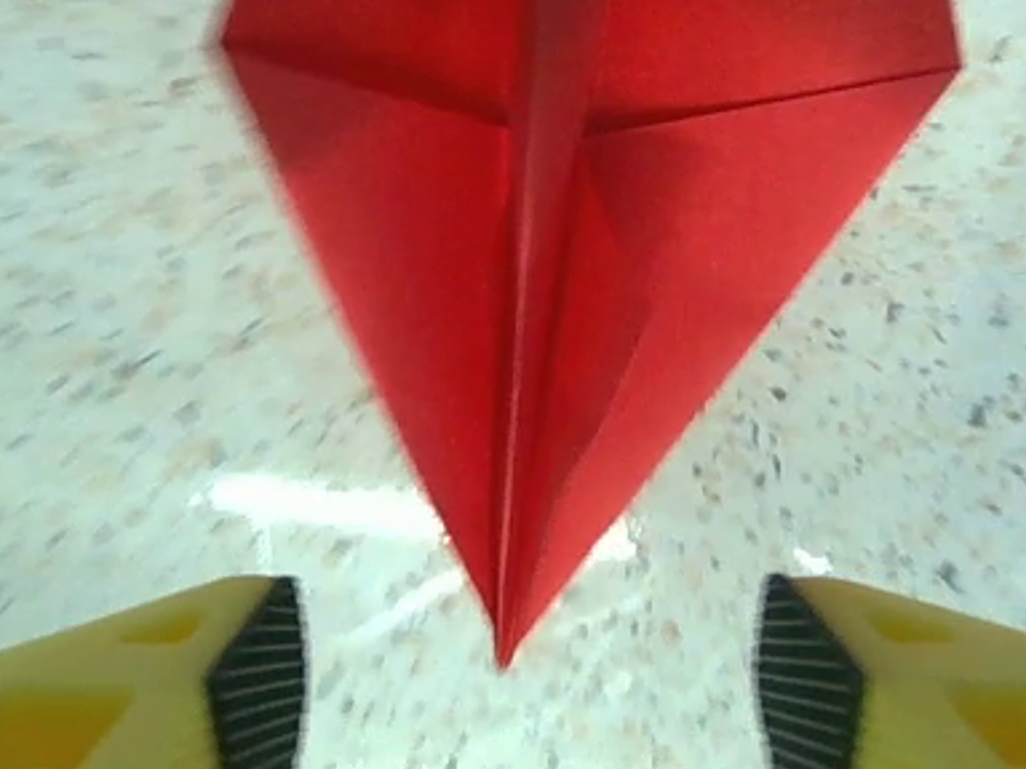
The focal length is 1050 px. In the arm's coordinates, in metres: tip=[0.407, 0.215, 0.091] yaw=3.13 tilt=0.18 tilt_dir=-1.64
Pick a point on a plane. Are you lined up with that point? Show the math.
Plane: at (581, 70)
Spot straight below the gripper: (524, 362)
Error right in the picture ≈ 0.008 m
Error up in the picture ≈ 0.042 m
Picture right, in the arm's axes = (cos(yaw), sin(yaw)) = (cos(3.13), sin(3.13)) = (-1.000, 0.012)
Picture up, in the arm's axes = (-sin(yaw), cos(yaw)) = (-0.012, -1.000)
Move = error right × picture right + error up × picture up = 0.008 × (-1.000, 0.012) + 0.042 × (-0.012, -1.000) = (-0.009, -0.042) m
Goal = tip + move = (0.407, 0.215) + (-0.009, -0.042) = (0.398, 0.173) m
Distance to move = √((-0.009)² + (-0.042)²) = 0.043 m
Lined up (within 0.02 m)? 0.043 ≥ 0.02, so no
